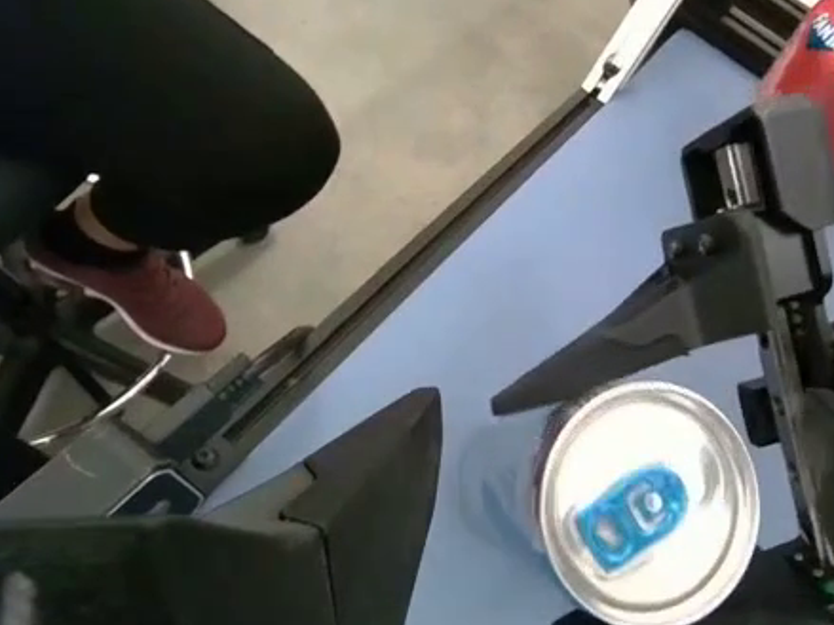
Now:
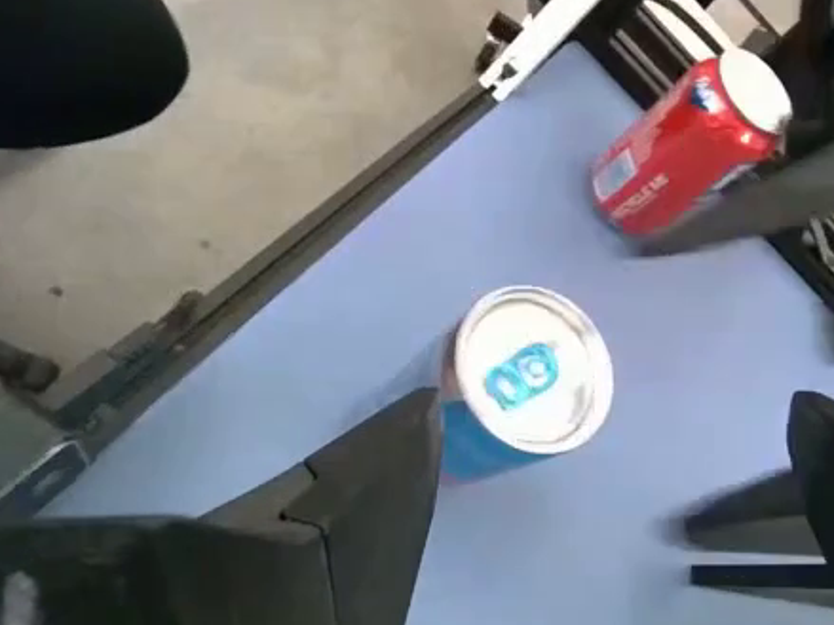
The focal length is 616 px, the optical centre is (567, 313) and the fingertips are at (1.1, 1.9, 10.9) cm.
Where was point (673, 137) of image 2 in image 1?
[794, 93]
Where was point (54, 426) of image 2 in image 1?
[150, 455]
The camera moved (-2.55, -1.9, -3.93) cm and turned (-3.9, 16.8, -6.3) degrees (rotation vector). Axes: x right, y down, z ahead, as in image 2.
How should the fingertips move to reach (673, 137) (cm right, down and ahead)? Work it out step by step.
Same point in image 1: (794, 93)
Lens distortion: small
Without the rotation = (794, 93) rotated by (3.9, -16.8, 6.3) degrees = (631, 77)
Parallax in y = 77 - 137 = -60 px
Pixels from centre = 77 - 313 = -236 px
Depth = (focal length * move down - pixels from centre * move ahead) / parallax = (616 * (-1.9) - (-236) * (-3.93)) / (-60) = (-1170.4 - 927.48) / (-60) = -2097.88 / (-60) = 35.0 cm
Right of the camera = (x - centre x) * depth / focal length = (673 - 567) * 35.0 / 616 = 6.0 cm
Down from the camera = (y - centre y) * depth / focal length = (137 - 313) * 35.0 / 616 = -10.0 cm
Offset = (right, down, depth) - fingertips = (6.0, -10.0, 35.0) - (1.1, 1.9, 10.9) = (4.9, -11.9, 24.1) cm
Would the fingertips close on that exact spot? no
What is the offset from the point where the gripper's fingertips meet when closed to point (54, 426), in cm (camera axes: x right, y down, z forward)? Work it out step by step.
Same point in image 1: (150, 455)
Lens distortion: small
Without the rotation = (150, 455) rotated by (3.9, -16.8, 6.3) degrees = (-198, 376)
Parallax in x = -198 - 54 = -252 px
Pixels from centre = -198 - 567 = -765 px
Depth = (focal length * move right - pixels from centre * move ahead) / parallax = (616 * (-2.55) - (-765) * (-3.93)) / (-252) = (-1570.8 - 3006.45) / (-252) = -4577.25 / (-252) = 18.2 cm
Right of the camera ≈ -15.4 cm
Down from the camera ≈ 3.4 cm
Offset = (right, down, depth) - fingertips = (-15.4, 3.4, 18.2) - (1.1, 1.9, 10.9) = (-16.5, 1.5, 7.3) cm
Would the fingertips close on that exact spot? no
